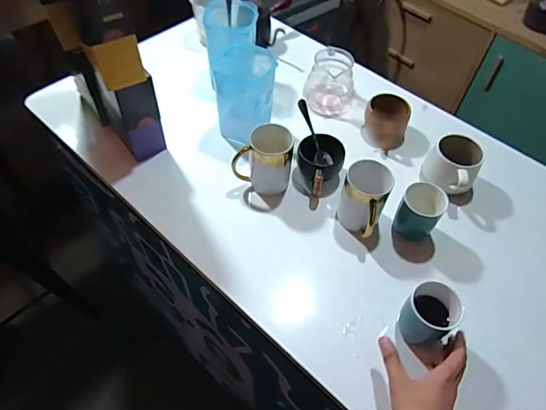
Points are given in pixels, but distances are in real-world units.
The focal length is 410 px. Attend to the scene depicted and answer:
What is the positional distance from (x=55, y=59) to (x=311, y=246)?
1.248 metres

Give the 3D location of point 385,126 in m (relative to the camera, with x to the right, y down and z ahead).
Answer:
(0.206, -0.143, 0.752)

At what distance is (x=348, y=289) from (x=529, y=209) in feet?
1.672

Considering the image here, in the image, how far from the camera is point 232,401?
126.8 centimetres

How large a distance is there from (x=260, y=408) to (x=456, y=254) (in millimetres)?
877

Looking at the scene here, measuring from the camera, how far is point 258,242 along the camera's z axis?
0.668 metres

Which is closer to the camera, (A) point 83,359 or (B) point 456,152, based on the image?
(B) point 456,152

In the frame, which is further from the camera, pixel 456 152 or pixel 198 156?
pixel 198 156

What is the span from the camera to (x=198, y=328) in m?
0.977

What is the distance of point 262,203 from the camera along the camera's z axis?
70.0 centimetres

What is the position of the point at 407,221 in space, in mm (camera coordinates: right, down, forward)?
(213, 27, 652)

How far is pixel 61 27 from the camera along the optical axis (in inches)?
24.57

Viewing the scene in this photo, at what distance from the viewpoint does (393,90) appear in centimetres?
87.2

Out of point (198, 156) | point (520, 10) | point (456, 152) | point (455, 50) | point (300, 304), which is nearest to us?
point (300, 304)

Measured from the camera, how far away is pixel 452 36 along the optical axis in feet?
4.758

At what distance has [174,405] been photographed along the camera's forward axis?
1.277 meters

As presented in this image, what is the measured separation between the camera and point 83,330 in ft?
4.642

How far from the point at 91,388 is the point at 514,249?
1.305 metres

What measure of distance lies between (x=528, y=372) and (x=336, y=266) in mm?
503

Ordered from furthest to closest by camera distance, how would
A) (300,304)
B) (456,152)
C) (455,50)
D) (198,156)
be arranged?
(455,50) > (198,156) > (456,152) > (300,304)

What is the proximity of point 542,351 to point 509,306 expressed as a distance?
0.337 ft

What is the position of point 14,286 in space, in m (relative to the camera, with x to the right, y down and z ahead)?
(-1.057, 0.331, 1.679)

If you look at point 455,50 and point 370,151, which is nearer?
point 370,151
